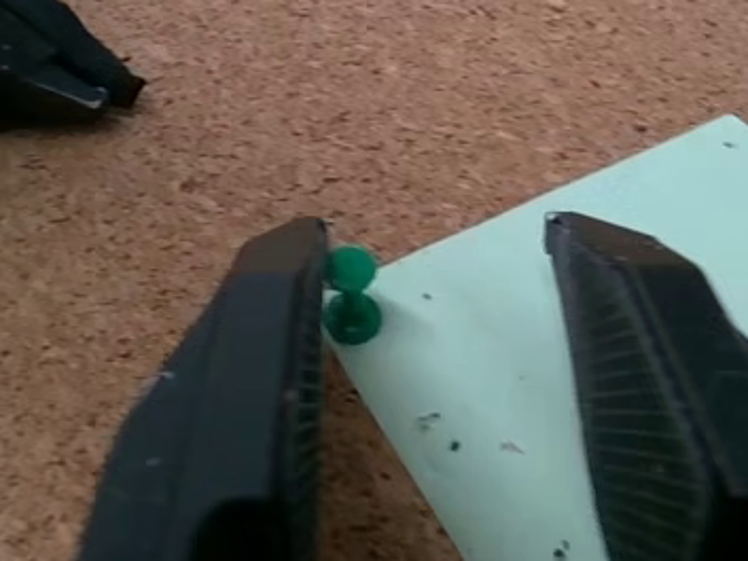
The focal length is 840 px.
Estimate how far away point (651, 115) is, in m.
0.13
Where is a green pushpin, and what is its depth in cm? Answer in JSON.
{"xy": [350, 272], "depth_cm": 10.1}
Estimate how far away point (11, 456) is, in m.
0.10
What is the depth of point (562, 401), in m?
0.10
